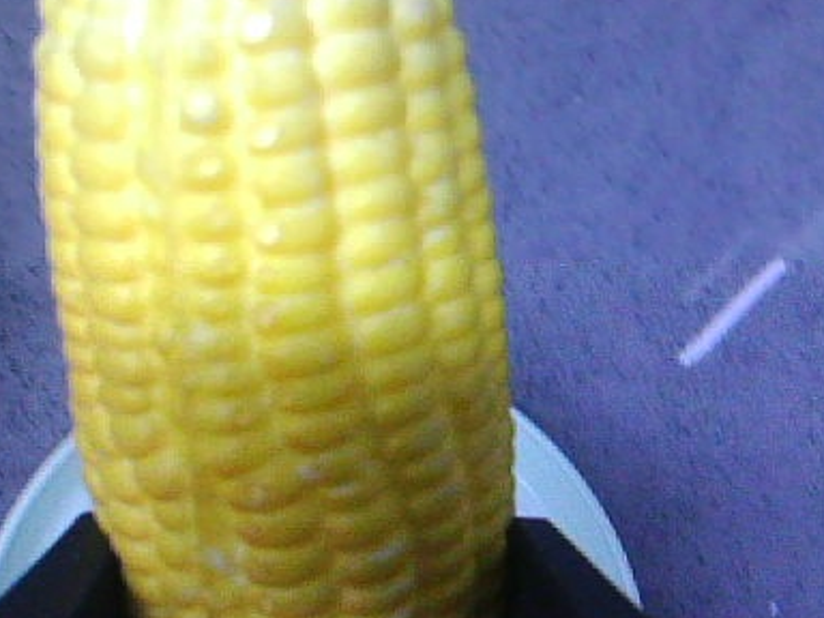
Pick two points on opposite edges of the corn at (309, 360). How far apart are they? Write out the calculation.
Actual size ≈ 4.3 cm
Edges: (71, 380), (505, 344)
Size in the image = sqrt((505 - 71)^2 + (380 - 344)^2) = 435 px
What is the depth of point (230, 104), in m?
0.088
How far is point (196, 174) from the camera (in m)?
0.090
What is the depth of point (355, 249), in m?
0.093
